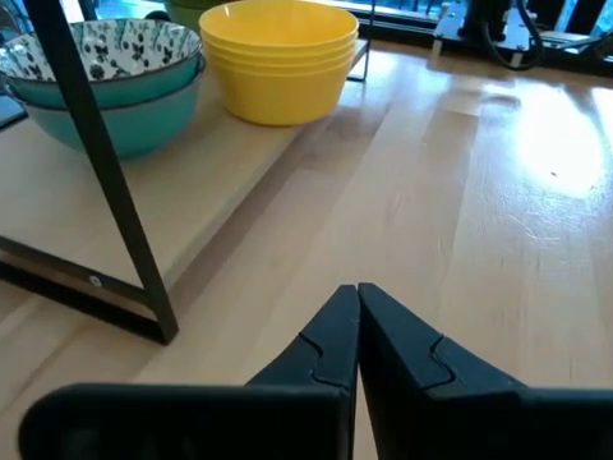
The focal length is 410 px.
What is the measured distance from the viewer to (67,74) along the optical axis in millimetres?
127

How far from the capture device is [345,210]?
32.5 centimetres

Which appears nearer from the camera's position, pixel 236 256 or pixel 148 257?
pixel 148 257

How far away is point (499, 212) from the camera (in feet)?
1.07

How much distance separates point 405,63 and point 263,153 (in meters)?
0.36

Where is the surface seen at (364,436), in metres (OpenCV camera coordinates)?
(0.028, 0.101, 0.200)

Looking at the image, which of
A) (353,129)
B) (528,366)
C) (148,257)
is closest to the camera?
(148,257)

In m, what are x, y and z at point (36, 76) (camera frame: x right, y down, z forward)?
(-0.172, -0.098, 0.262)

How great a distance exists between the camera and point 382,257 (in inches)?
11.30

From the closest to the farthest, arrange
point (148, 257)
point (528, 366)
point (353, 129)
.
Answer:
point (148, 257)
point (528, 366)
point (353, 129)

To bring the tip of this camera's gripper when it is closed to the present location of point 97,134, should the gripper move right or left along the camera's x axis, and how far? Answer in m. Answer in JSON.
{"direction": "left", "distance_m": 0.083}

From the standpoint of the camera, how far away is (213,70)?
302mm

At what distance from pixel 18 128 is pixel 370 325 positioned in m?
0.34

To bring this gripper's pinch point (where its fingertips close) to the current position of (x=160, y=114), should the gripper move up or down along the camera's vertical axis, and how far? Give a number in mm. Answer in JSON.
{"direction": "up", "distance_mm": 88}

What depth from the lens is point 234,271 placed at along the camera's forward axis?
0.896ft

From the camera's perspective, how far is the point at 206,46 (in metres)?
0.29

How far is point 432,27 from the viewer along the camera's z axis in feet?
2.04

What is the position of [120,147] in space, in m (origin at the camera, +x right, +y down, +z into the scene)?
(-0.112, -0.050, 0.250)

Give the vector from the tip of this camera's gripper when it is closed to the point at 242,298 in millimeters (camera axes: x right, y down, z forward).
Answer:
(-50, 22, 147)

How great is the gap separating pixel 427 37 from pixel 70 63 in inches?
22.86

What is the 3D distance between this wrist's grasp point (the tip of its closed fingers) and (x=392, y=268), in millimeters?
176

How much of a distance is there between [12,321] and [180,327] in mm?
97

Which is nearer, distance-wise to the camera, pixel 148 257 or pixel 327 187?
pixel 148 257

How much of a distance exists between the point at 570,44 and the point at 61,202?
637 mm

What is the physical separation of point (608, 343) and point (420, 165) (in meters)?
0.20

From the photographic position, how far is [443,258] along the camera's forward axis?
288 millimetres

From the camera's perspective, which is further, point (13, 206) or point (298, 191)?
point (298, 191)
